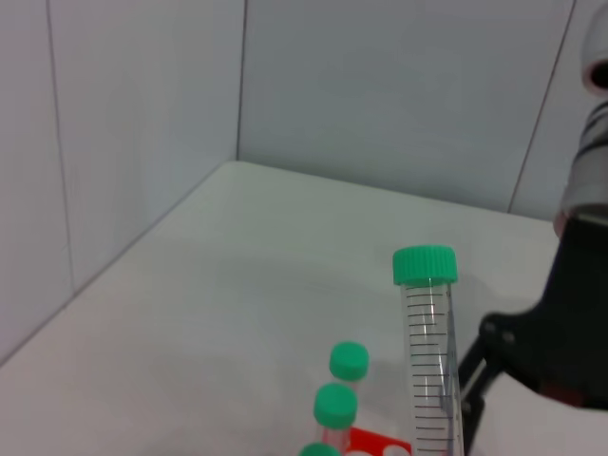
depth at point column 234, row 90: 775 millimeters
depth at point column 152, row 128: 582 millimeters
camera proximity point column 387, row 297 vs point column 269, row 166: point column 387, row 297
